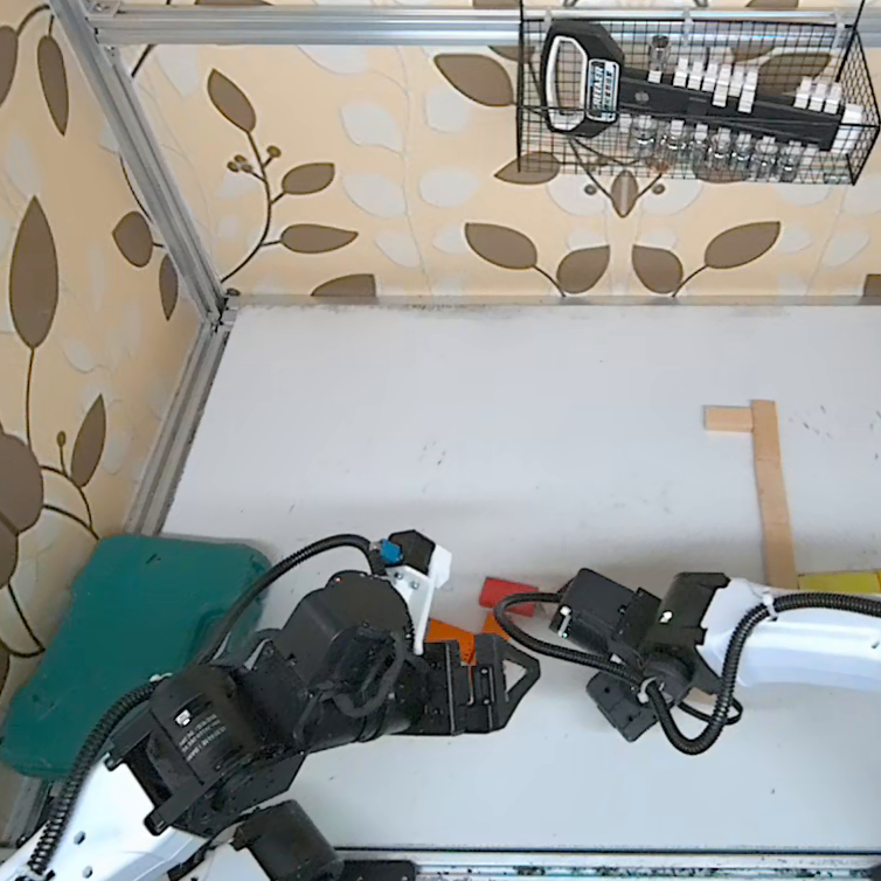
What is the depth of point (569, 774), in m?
0.844
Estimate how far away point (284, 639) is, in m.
0.525
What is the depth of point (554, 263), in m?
1.219
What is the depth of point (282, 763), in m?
0.500
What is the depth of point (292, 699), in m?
0.519
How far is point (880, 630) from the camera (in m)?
0.518
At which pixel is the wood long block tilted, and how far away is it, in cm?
(767, 450), 106.3 cm
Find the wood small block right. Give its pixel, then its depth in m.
(719, 420), 1.092 m
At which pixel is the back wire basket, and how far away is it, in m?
(830, 48), 0.938 m
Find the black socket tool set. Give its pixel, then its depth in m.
(587, 85), 0.873 m
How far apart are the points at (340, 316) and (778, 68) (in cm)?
66.8
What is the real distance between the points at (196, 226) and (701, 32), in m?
0.712
